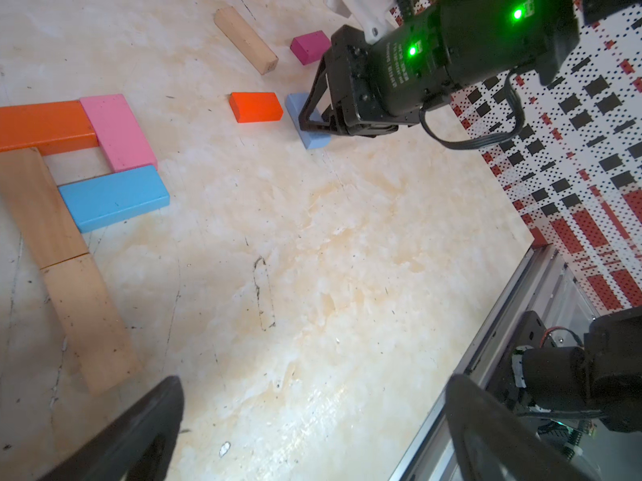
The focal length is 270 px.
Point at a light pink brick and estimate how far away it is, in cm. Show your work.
Location: (119, 131)
Endpoints: (99, 96), (136, 167)
Size in the image = sqrt((136 - 99)^2 + (167 - 96)^2) = 80 px
Physical size: about 6.0 cm
Depth = focal length * physical size / size in the image = 270 * 6.0 / 80 = 20.2 cm
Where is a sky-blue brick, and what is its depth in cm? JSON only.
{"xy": [113, 198], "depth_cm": 18.5}
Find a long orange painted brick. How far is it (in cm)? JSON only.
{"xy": [28, 125], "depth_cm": 17.6}
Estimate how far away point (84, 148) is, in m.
0.199
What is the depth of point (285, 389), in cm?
20.8
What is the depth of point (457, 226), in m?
0.393
